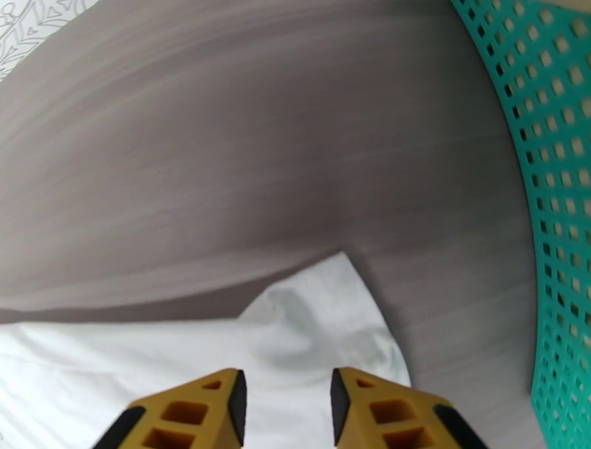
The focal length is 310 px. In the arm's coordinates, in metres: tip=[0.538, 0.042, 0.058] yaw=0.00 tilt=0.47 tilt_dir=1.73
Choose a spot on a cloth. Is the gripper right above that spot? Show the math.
Cloth: pixel (70, 376)
Spot straight below the gripper: (308, 336)
Offset right in the picture ≈ -0.159 m
Offset up in the picture ≈ -0.051 m
Picture right, in the arm's axes = (cos(yaw), sin(yaw)) = (cos(0.00), sin(0.00)) = (1.000, 0.000)
Picture up, in the arm's axes = (-sin(yaw), cos(yaw)) = (0.000, 1.000)
Move = offset right × picture right + offset up × picture up = -0.159 × (1.000, 0.000) + (-0.051) × (0.000, 1.000) = (-0.159, -0.051) m
Goal = tip + move = (0.538, 0.042) + (-0.159, -0.051) = (0.379, -0.009) m
Distance to move = √((-0.159)² + (-0.051)²) = 0.167 m
Lined up (within 0.02 m)? 0.167 ≥ 0.02, so no
